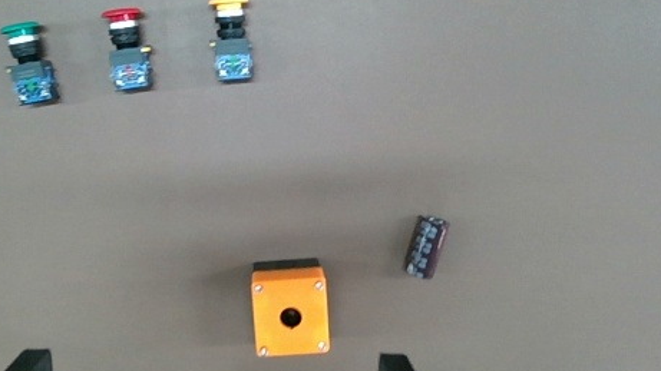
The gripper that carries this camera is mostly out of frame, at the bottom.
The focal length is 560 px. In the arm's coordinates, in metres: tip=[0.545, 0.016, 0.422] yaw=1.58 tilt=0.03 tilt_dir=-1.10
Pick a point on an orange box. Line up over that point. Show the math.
Orange box: pixel (287, 288)
Going straight down, the gripper lands at: (252, 170)
Gap right in the image ≈ 0.034 m
Gap up in the image ≈ -0.108 m
Image right, in the arm's axes = (cos(yaw), sin(yaw)) = (cos(1.58), sin(1.58)) = (-0.009, 1.000)
Image up, in the arm's axes = (-sin(yaw), cos(yaw)) = (-1.000, -0.009)
Move = gap right × image right + gap up × image up = 0.034 × (-0.009, 1.000) + (-0.108) × (-1.000, -0.009) = (0.108, 0.035) m
New position = tip + move = (0.545, 0.016) + (0.108, 0.035) = (0.653, 0.051) m
Distance to move = √(0.108² + 0.035²) = 0.114 m
Lined up already (within 0.02 m)? 0.114 ≥ 0.02, so no
